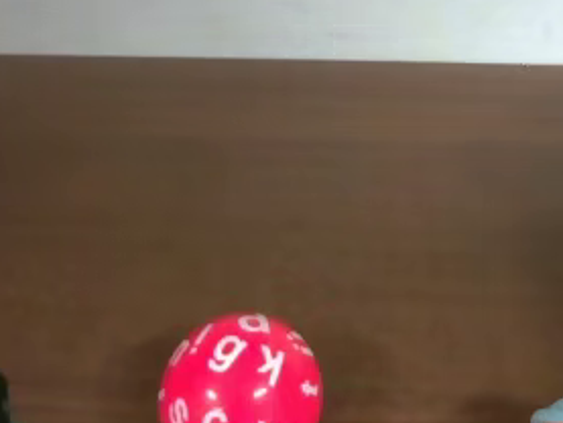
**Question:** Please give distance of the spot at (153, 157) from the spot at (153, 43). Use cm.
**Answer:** Roughly 19.4 cm

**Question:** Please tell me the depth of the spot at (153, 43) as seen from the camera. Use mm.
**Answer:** Roughly 631 mm

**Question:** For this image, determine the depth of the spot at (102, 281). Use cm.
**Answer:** Roughly 37.5 cm

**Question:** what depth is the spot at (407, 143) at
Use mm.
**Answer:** Roughly 479 mm

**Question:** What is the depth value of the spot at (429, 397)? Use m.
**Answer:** Roughly 0.296 m

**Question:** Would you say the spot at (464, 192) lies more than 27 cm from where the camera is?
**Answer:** Yep

